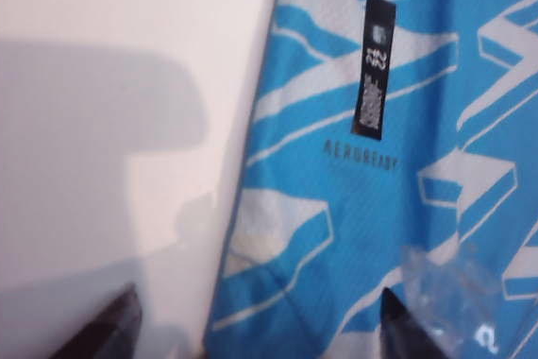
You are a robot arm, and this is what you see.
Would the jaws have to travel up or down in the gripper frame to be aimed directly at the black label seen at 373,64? up
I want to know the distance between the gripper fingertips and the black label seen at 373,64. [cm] 8.9
